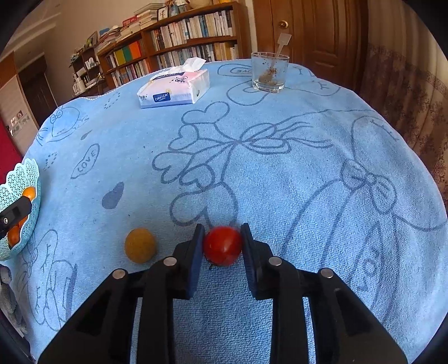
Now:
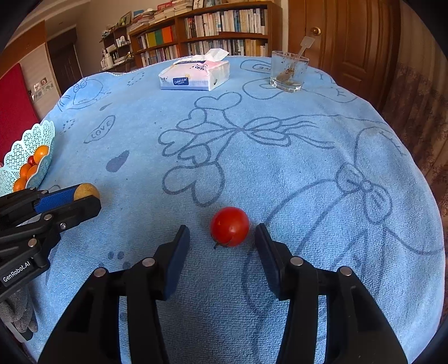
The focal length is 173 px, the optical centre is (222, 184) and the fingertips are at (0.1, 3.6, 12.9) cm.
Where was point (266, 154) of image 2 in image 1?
[270, 165]
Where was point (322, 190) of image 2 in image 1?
[332, 192]
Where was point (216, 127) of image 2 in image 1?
[212, 143]
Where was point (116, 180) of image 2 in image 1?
[117, 218]
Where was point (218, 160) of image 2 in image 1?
[224, 179]
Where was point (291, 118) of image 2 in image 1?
[284, 121]
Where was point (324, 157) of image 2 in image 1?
[325, 157]
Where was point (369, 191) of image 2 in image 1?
[374, 183]
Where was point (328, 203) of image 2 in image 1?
[340, 204]
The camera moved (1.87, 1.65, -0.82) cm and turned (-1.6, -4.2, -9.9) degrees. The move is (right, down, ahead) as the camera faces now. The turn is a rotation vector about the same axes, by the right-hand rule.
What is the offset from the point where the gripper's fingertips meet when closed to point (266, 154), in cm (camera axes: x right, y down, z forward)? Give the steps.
Match in image 1: (270, 165)
Lens distortion: small
With the camera's turn undone = (270, 165) rotated by (1.6, 4.2, 9.9) degrees = (287, 169)
Disparity in x = 287 − 266 = 21 px
Pixels from centre = 287 − 222 = 65 px
Depth = (focal length × move right − pixels from centre × move ahead) ÷ disparity = (173 × 1.87 − 65 × (-0.82)) ÷ 21 = (323.51 − (-53.3)) ÷ 21 = 376.81 ÷ 21 = 17.9 cm
Right of the camera = (x − centre x) × depth ÷ focal length = (266 − 222) × 17.9 ÷ 173 = 4.6 cm
Down from the camera = (y − centre y) × depth ÷ focal length = (154 − 184) × 17.9 ÷ 173 = -3.1 cm
From the fingertips = (right, down, depth) − fingertips = (4.6, -3.1, 17.9) − (0.1, 3.6, 12.9) = (4.5, -6.7, 5.0) cm
Between the fingers? no
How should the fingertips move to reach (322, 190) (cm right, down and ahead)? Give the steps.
Match in image 1: (332, 192)
Lens distortion: too large to triangulate
Depth by eye ≈ 13.8 cm
Right of the camera ≈ 9.1 cm
Down from the camera ≈ 0.5 cm
From the fingertips = (right, down, depth) − fingertips = (9.1, 0.5, 13.8) − (0.1, 3.6, 12.9) = (9.0, -3.1, 0.9) cm
Between the fingers? no
